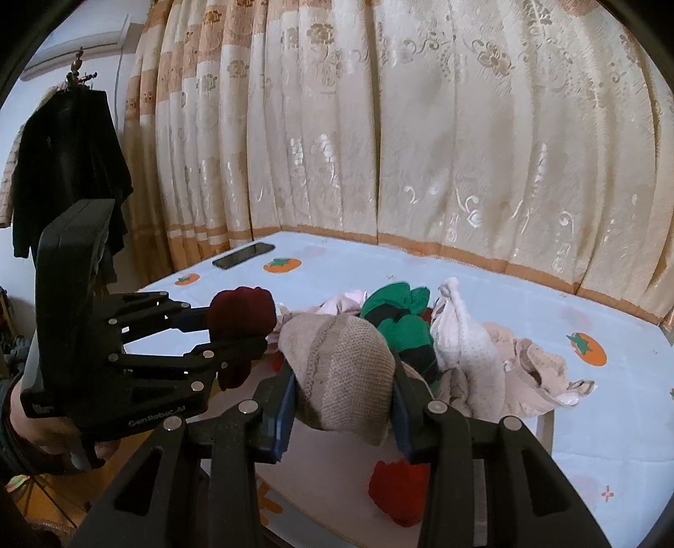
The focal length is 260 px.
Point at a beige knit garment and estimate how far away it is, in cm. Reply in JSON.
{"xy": [342, 364], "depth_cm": 9.8}
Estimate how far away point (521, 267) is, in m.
0.462
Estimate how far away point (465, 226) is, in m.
0.500
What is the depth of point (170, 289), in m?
0.475
